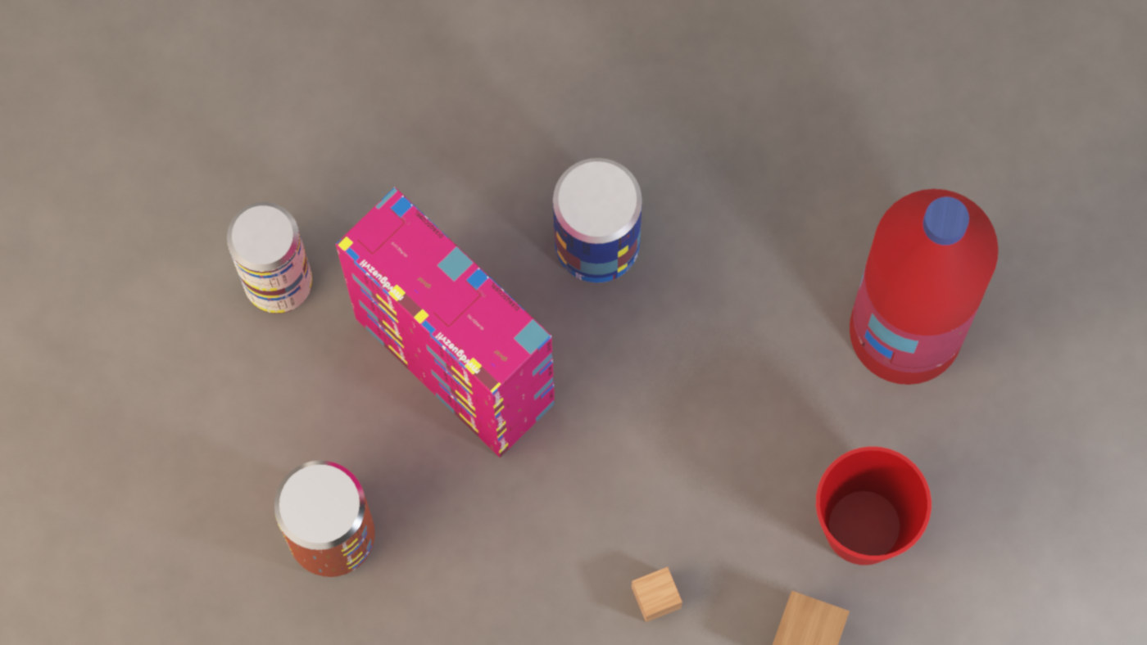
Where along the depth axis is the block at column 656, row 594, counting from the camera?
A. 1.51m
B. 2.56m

B

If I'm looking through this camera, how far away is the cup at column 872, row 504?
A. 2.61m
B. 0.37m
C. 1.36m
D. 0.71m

A

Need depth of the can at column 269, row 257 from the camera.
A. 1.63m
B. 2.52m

B

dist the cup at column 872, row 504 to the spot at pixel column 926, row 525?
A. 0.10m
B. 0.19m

A

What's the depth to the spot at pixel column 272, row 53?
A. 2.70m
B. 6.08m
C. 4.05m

A

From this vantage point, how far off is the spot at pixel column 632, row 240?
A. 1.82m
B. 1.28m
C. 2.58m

C

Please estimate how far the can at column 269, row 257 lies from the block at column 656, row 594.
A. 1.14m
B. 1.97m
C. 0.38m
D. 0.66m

C

